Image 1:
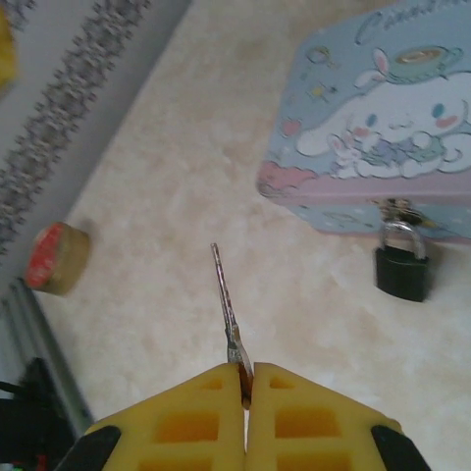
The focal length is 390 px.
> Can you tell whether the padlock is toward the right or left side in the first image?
right
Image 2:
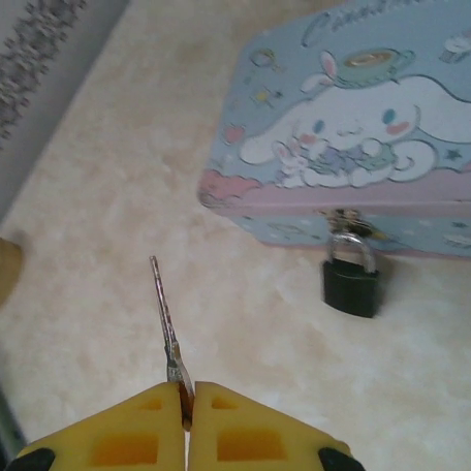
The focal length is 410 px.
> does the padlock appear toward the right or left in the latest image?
right
